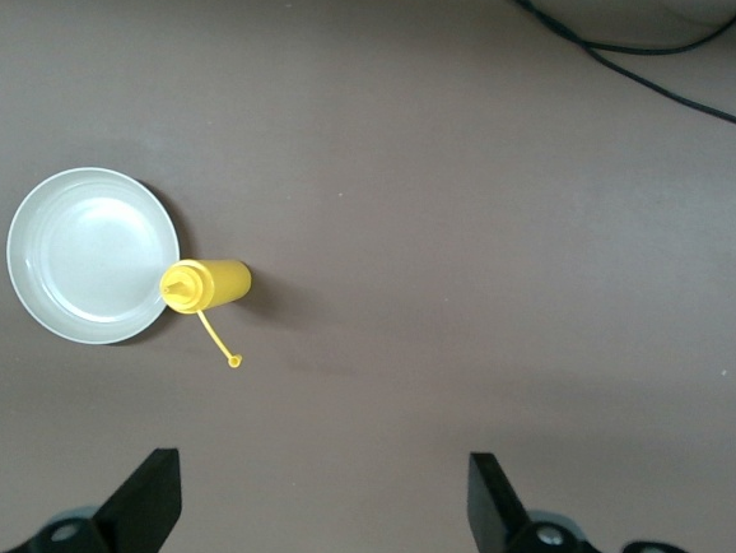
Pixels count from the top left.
Input: Estimate how far from the lens point column 24, row 531 is. [millimetres] Just the number.
Output: 590
Input: How far are point column 24, row 531 and point column 166, row 152 from each other? [millimetres] Just the number.
Output: 496
Input: Please tell me the depth of point column 476, row 321 as seen from the camera. [millimetres] Just the number.
Output: 564
Input: Looking at this photo, what's the depth of point column 9, row 57? [millimetres] Just the number.
Output: 562
Input: distance camera point column 683, row 333
[millimetres] Just the number.
Output: 560
Input: I need to know: is point column 167, row 24 over 1000 millimeters from the camera?
Output: no
Input: For this image, determine the depth of point column 18, row 61. [millimetres] Just the number.
Output: 562
Input: depth from camera for point column 166, row 152
[millimetres] Just the number.
Output: 563
